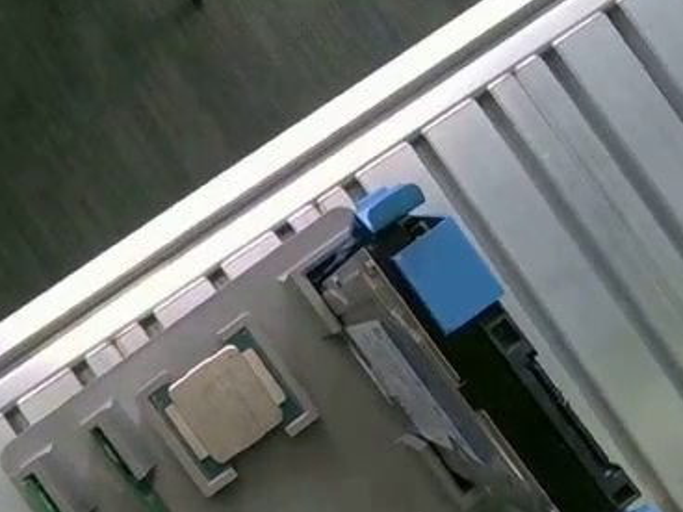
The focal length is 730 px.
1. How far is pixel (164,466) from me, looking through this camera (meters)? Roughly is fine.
Along the camera's viewing axis, pixel (164,466) is 0.33 m out.
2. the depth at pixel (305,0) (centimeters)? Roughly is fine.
The z-distance from the camera to pixel (305,0) is 127 cm.
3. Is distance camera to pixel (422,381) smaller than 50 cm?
Yes.
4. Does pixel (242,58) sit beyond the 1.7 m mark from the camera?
No.
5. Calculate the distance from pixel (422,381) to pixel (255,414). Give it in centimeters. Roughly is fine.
Pixel (422,381) and pixel (255,414) are 11 cm apart.
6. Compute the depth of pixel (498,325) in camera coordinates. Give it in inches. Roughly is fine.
The camera is separated from pixel (498,325) by 8 in.
